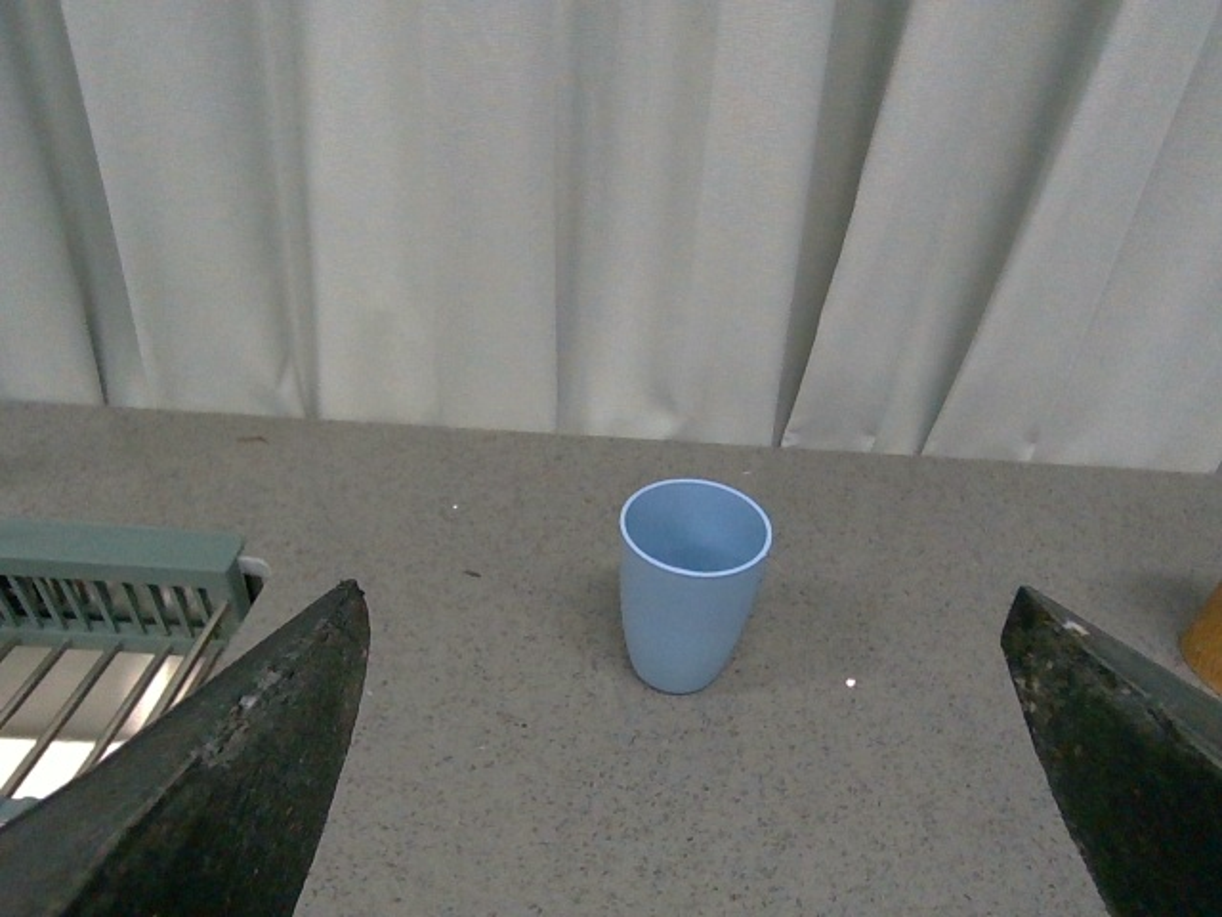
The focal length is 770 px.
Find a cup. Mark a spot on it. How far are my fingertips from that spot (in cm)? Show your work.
Where the fingertips would meet: pixel (687, 609), depth: about 10.2 cm
Cup: pixel (697, 535), depth: about 43.9 cm
Ahead = object depth - fingertip depth = 43.9 - 10.2 = 33.7 cm
Right of the fingertips: about 4.0 cm
Down from the fingertips: about 1.9 cm
Total distance = sqrt(ahead^2 + right^2 + down^2) = sqrt(33.7^2 + 4.0^2 + 1.9^2) = 34.0 cm
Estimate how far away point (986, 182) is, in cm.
54.3
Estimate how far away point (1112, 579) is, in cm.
54.6
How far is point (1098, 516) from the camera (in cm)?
60.9
